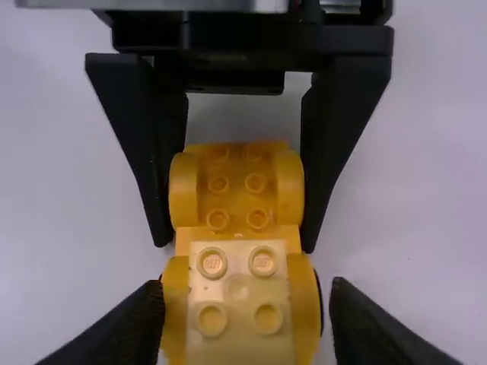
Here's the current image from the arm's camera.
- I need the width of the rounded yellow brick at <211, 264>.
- 10 mm or so.
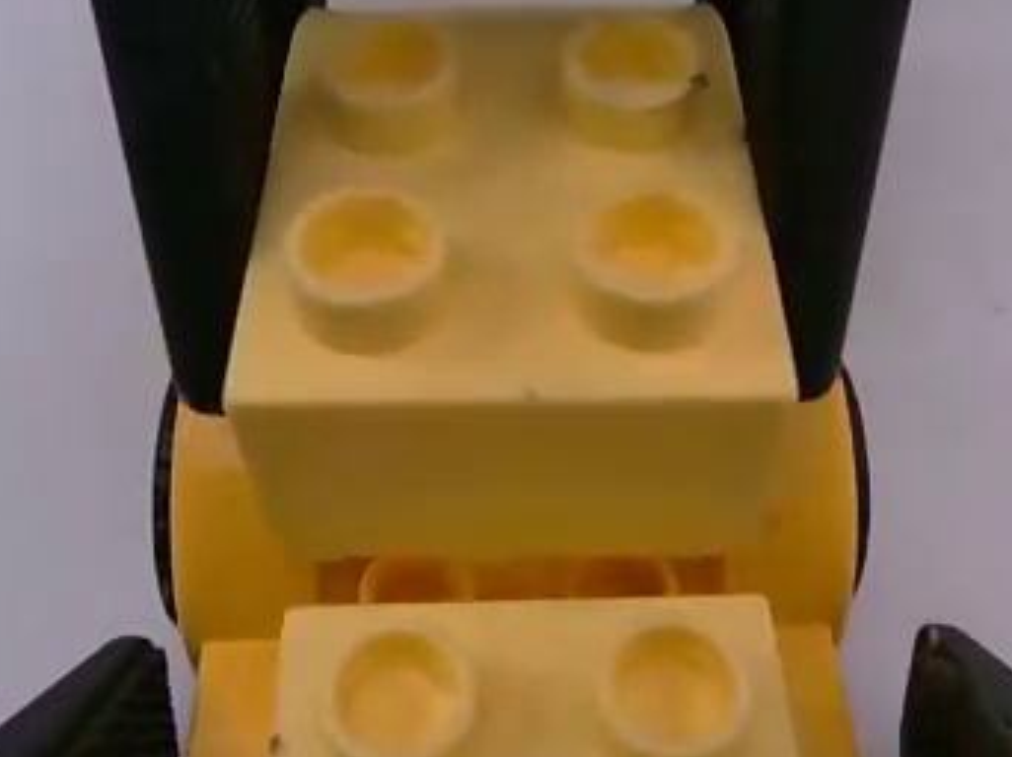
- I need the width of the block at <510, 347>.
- 33 mm or so.
